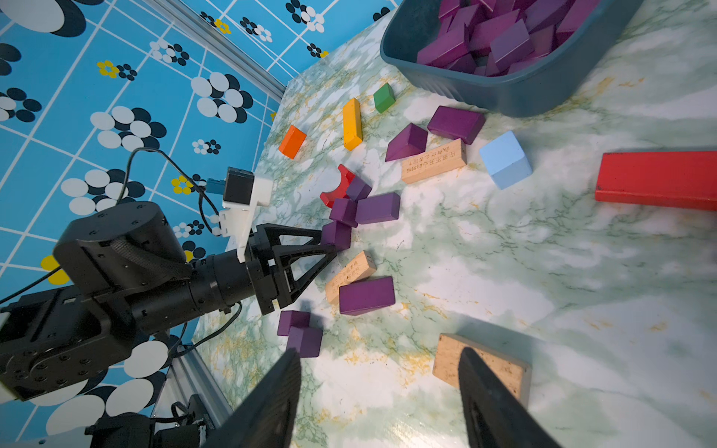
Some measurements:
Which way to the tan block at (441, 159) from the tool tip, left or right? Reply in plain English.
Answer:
To reach the tan block at (441, 159), the hand has to go right.
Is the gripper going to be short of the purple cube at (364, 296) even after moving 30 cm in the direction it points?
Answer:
no
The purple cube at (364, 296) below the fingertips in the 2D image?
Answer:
No.
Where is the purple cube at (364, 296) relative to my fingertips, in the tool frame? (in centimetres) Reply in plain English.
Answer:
The hand-frame displacement from the fingertips to the purple cube at (364, 296) is 1.0 cm left, 10.5 cm down and 14.7 cm forward.
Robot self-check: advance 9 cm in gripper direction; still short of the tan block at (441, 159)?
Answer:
yes
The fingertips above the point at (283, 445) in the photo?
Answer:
Yes.
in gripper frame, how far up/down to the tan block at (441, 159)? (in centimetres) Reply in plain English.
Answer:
For the arm to point straight at the tan block at (441, 159), its up/down shift in the gripper frame is 2.2 cm up.
